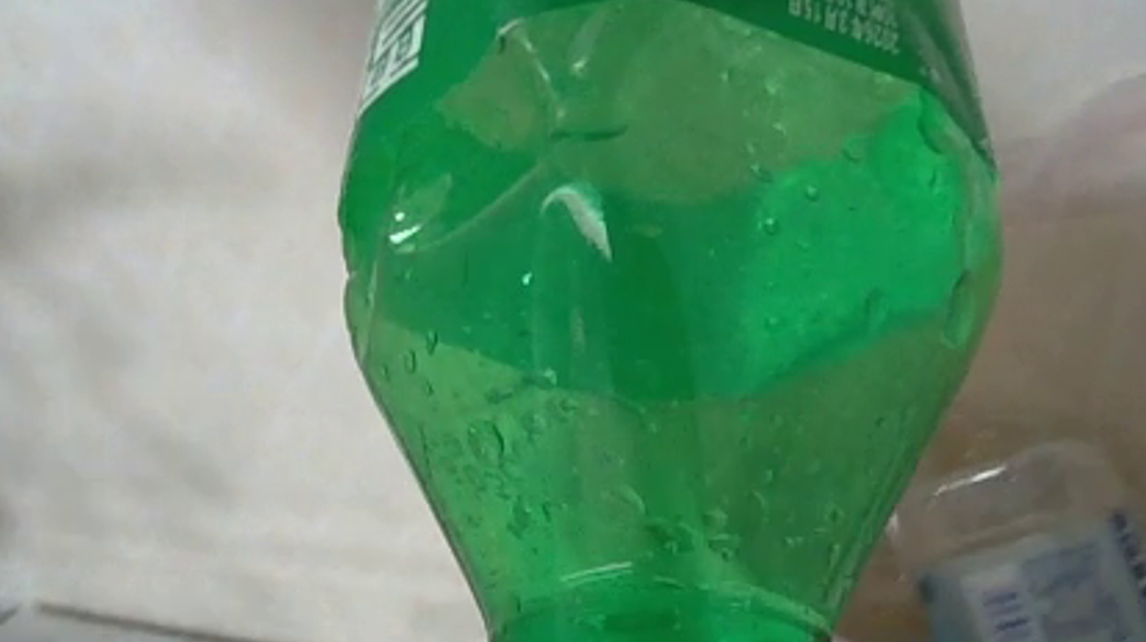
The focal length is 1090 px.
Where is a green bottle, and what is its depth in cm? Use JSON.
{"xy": [671, 244], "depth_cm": 7.8}
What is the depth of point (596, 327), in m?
0.077
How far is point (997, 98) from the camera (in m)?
0.396
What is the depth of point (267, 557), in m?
0.692
